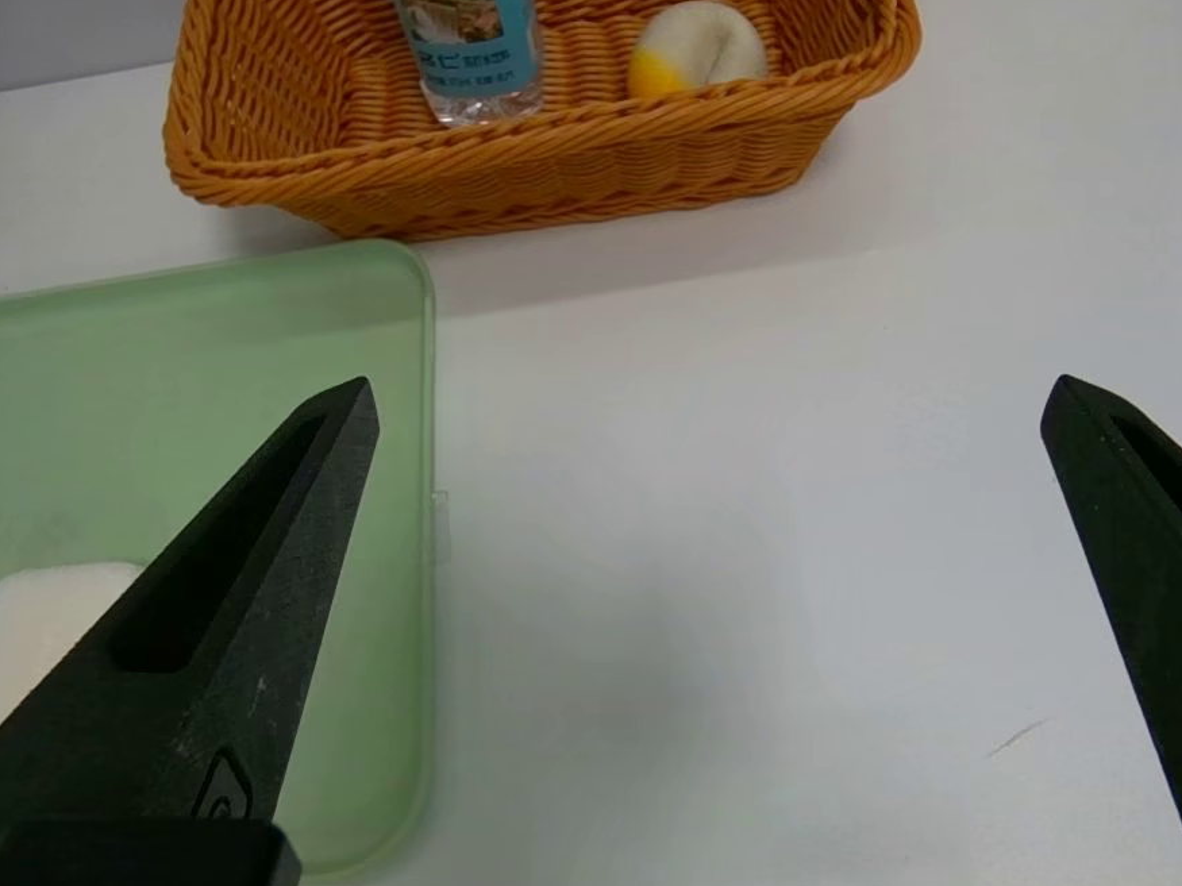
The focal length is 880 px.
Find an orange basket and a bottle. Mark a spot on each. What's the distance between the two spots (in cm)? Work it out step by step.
Orange basket: at (303, 131), depth ≈ 41.8 cm
Bottle: at (489, 57), depth ≈ 39.2 cm
Gap in the image plane ≈ 9.7 cm
Depth gap = 41.8 − 39.2 = 2.6 cm
Distance = √(gap in the image plane² + depth gap²) = √(9.7² + 2.6²) = 10.0 cm
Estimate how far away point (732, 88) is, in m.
0.32
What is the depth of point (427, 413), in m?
0.37
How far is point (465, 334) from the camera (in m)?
0.39
